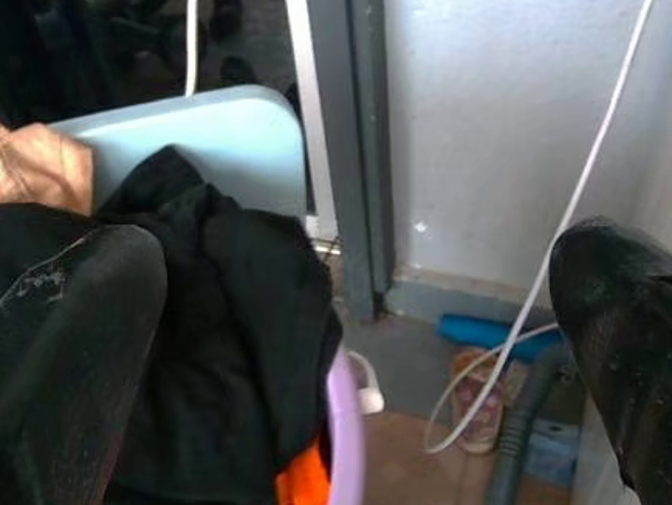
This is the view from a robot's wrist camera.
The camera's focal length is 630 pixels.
Need the closer of point (161, 147) and point (548, 19) to the camera.

point (161, 147)

What depth does the camera see point (54, 316) at, in inches? Roughly is fine.

3

I need the actual distance from point (304, 267) to point (442, 251), not the on-screen one. Give it in inches. Roughly is fine.

27

